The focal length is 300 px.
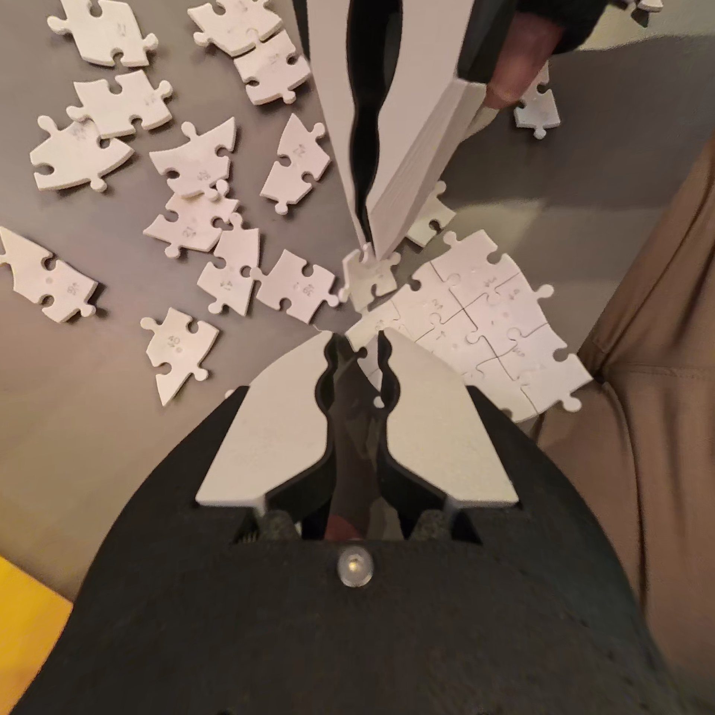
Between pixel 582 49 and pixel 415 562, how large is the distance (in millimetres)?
248

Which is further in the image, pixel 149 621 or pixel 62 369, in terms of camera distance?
pixel 62 369

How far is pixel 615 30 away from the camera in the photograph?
159 mm

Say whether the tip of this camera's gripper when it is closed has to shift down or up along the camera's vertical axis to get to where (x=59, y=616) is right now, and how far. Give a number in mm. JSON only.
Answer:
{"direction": "down", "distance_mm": 118}

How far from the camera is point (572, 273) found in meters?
0.16

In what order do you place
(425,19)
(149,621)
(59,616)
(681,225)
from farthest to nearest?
1. (681,225)
2. (59,616)
3. (425,19)
4. (149,621)

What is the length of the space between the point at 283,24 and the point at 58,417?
8.11 inches

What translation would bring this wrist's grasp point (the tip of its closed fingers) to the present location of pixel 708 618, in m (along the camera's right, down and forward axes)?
(0.207, 0.164, 0.034)

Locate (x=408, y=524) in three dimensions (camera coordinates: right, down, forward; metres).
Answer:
(0.025, 0.082, 0.147)

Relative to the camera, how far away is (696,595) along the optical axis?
179mm

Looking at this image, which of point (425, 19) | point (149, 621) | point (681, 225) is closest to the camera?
point (149, 621)

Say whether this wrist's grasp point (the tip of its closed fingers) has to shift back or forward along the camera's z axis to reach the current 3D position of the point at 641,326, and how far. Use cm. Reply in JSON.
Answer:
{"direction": "forward", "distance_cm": 8.9}

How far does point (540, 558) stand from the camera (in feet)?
0.17

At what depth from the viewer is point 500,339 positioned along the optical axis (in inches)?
5.25

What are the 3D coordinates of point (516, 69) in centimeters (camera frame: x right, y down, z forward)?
(4.4, -8.0, 8.3)

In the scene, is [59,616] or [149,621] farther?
[59,616]

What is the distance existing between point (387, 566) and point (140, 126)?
0.627 ft

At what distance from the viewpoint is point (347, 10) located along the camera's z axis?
8.3 cm

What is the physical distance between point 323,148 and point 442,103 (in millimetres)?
84

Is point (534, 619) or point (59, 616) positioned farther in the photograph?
point (59, 616)

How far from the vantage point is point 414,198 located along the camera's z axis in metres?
0.10

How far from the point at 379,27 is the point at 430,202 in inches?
2.69

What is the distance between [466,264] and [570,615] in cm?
12.4

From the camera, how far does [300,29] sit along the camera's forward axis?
96 mm

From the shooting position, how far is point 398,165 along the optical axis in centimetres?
9.3

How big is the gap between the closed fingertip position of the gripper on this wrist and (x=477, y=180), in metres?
0.10

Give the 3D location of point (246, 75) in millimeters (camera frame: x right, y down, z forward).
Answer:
(-50, -128, 136)
